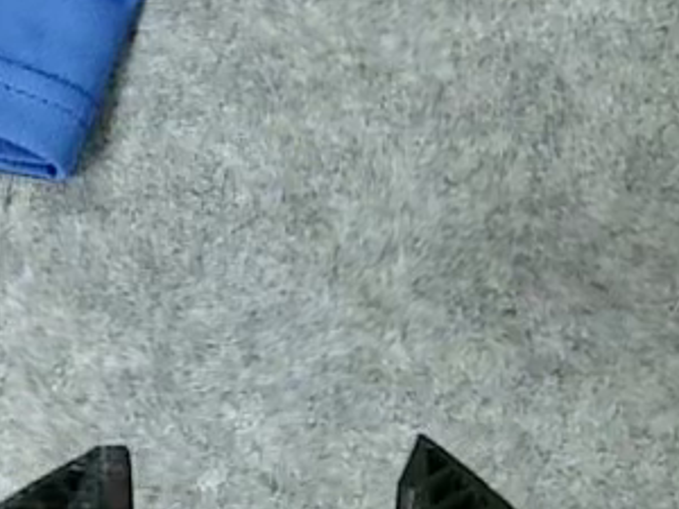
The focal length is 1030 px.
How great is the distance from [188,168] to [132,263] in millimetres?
25

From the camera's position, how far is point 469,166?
238mm

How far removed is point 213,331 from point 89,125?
5.4 cm

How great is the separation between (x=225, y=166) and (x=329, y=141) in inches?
0.94

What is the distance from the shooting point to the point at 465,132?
23.7 cm

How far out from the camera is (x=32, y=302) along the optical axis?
0.232 meters

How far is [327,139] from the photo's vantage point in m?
0.235

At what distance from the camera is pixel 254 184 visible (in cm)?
23.4

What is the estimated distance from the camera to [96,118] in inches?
9.10

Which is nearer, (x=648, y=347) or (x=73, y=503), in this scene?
(x=73, y=503)

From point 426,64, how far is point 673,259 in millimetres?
69

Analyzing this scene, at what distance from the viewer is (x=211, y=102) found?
9.17 inches

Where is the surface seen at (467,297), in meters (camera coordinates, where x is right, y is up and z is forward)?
(0.028, -0.010, 0.239)

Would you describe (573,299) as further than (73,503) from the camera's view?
Yes

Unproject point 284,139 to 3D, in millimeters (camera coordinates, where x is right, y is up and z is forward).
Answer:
(-12, 26, 234)

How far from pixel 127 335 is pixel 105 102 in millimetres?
54

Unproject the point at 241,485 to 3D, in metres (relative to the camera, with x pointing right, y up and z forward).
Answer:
(-0.022, -0.054, 0.237)

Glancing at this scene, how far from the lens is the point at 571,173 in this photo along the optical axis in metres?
0.239

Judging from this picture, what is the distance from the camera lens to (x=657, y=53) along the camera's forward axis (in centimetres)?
23.9

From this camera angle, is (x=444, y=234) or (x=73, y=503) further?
(x=444, y=234)

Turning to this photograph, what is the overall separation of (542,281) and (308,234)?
0.052 m
